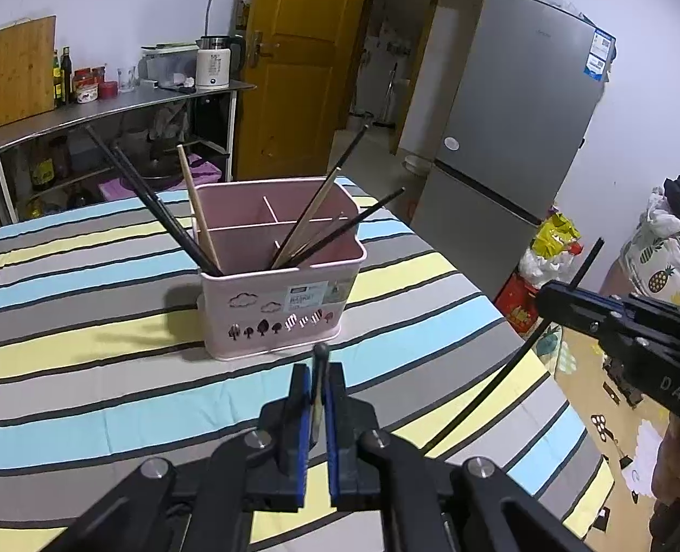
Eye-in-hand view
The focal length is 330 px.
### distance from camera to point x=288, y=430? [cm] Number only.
8.2

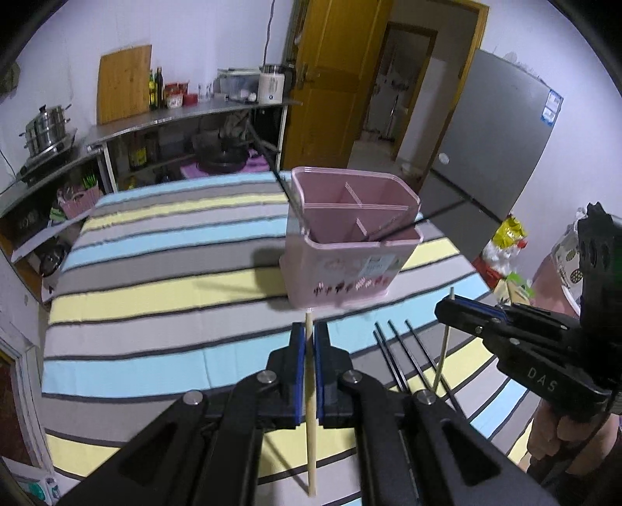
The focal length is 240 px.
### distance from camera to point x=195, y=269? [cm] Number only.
30.3

